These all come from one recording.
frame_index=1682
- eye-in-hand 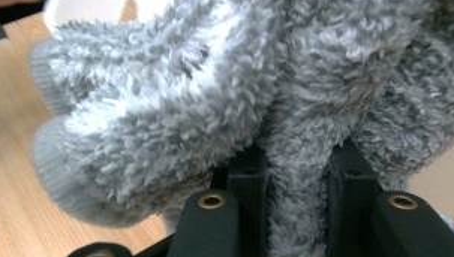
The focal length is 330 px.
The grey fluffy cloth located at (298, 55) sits 74 mm from the camera.
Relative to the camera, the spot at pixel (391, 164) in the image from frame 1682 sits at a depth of 92 mm.
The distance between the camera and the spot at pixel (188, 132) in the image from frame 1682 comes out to 75 mm.
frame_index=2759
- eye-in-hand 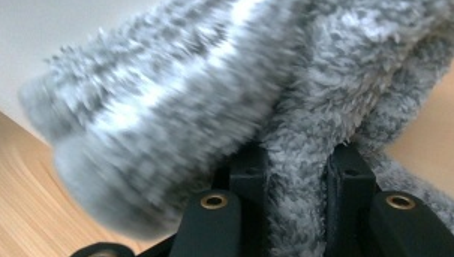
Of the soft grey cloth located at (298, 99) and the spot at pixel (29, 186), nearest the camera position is the soft grey cloth located at (298, 99).
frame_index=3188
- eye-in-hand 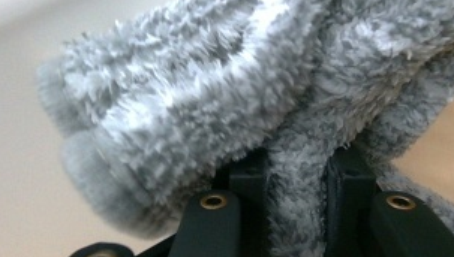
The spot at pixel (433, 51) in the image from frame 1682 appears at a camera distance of 75 mm.
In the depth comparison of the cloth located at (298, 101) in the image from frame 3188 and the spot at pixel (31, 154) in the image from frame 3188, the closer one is the cloth located at (298, 101) in the image from frame 3188.
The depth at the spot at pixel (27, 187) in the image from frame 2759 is 248 mm.
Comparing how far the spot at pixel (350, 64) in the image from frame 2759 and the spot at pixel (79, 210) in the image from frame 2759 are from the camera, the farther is the spot at pixel (79, 210) in the image from frame 2759.
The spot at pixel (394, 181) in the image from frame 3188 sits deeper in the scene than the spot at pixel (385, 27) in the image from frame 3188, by 25 mm.
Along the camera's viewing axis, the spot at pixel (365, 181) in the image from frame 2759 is 73 mm out.
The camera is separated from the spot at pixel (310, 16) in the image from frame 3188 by 73 mm.
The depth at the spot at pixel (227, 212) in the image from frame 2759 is 68 mm.
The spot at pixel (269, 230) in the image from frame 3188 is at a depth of 81 mm.
